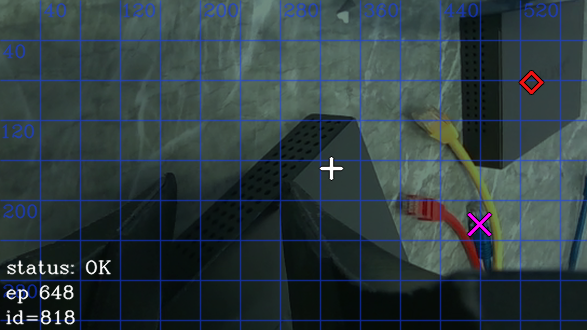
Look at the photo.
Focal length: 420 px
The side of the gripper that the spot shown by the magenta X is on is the right.
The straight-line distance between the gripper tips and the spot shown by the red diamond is 10 inches.
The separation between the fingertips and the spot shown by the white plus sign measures 2 inches.
